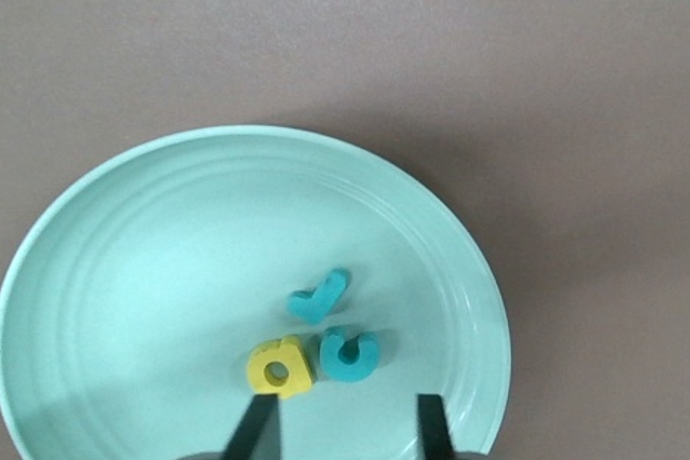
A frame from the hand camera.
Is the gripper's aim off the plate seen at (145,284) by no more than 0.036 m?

No.

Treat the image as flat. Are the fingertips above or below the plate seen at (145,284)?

Below.

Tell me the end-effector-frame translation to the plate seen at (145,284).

Left 0.085 m, up 0.026 m, forward 0.068 m.

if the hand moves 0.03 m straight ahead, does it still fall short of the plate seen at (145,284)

Yes.

